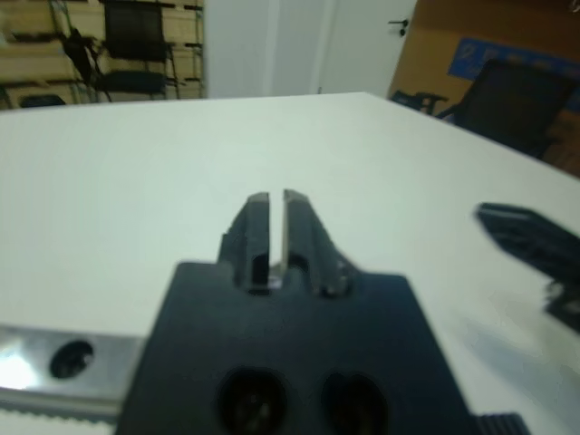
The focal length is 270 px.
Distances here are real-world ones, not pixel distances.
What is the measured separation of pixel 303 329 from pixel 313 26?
3.277 meters

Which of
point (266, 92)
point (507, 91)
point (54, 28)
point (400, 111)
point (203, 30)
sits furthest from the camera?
point (266, 92)

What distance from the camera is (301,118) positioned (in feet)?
2.001

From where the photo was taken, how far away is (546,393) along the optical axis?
0.597 ft

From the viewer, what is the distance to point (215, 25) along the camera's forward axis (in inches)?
93.26

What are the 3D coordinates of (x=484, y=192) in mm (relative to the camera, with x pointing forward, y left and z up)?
(423, -334, 42)

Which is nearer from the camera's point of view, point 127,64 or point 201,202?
point 201,202

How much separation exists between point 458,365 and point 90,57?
254.5cm

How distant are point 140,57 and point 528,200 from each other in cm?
256.3

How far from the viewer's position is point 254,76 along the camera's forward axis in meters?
2.733

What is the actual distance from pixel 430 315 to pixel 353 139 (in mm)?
403

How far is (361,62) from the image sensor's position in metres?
2.576

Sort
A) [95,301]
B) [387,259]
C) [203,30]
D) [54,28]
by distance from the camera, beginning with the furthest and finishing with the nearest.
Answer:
[203,30], [54,28], [387,259], [95,301]

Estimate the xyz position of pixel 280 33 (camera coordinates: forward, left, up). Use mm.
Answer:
(2591, -62, 1796)

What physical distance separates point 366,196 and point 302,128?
255 mm

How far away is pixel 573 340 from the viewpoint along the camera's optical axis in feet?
0.723

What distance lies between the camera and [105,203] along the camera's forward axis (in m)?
0.289

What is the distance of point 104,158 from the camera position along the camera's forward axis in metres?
0.366

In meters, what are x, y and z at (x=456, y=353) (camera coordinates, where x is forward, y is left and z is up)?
(0.201, -0.138, -0.102)

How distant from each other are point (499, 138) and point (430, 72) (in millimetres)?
793

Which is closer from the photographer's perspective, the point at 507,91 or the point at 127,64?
the point at 507,91

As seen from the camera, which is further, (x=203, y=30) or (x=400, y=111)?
(x=203, y=30)

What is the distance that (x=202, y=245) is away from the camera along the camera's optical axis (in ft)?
0.841
